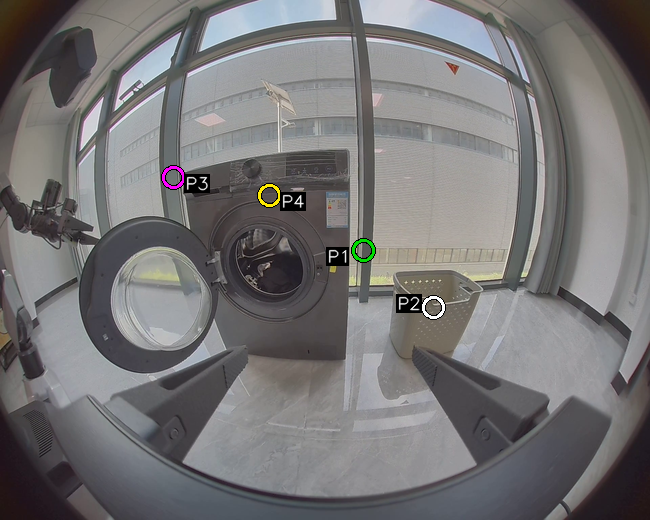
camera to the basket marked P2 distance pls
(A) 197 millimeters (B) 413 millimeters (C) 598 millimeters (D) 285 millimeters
(C)
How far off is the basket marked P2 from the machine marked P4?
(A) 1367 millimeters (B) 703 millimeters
(B)
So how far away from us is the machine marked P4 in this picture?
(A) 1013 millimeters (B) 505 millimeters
(B)
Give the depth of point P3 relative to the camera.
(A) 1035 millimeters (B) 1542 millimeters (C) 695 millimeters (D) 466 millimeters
(A)
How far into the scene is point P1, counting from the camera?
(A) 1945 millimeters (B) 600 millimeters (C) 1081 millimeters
(C)
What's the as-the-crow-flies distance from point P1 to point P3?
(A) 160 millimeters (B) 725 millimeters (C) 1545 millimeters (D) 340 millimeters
(C)
